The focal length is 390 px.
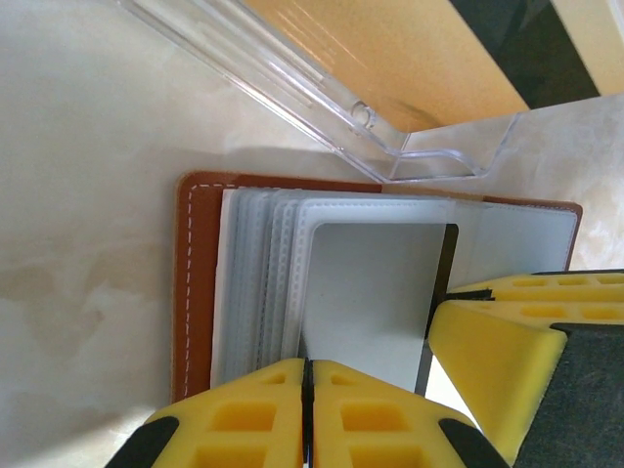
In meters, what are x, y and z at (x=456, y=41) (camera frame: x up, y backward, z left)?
(0.036, -0.072, -0.027)

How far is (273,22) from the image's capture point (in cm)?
8.6

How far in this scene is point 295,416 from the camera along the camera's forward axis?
0.06 m

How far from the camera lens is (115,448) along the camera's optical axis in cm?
8.9

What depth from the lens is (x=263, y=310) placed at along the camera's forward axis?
8.7 centimetres

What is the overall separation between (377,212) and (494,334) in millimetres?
43

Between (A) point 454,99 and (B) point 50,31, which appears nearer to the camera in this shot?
(B) point 50,31

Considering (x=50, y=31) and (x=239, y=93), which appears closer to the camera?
(x=50, y=31)

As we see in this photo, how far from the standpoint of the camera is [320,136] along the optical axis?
0.329 ft

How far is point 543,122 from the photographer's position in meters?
0.16

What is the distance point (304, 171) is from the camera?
0.10 m

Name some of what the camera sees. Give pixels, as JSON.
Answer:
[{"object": "clear plastic sleeves", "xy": [258, 283]}]

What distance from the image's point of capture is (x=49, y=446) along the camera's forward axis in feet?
0.26

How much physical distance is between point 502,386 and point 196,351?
0.07 m

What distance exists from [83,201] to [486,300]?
0.371ft

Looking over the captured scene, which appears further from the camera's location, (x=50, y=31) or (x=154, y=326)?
(x=154, y=326)

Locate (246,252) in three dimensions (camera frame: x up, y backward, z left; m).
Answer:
(-0.004, -0.084, 0.014)

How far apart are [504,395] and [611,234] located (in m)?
0.19
